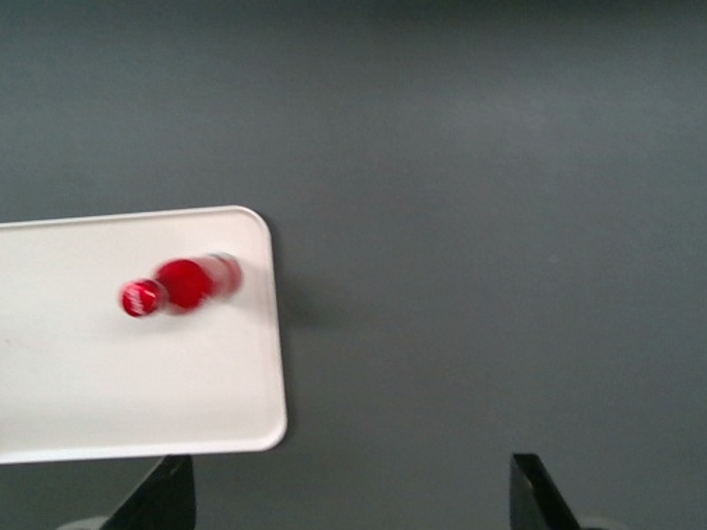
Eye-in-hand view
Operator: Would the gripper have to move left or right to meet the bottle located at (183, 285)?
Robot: Left
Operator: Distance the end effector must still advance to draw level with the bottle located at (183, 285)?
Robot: Around 29.9 cm
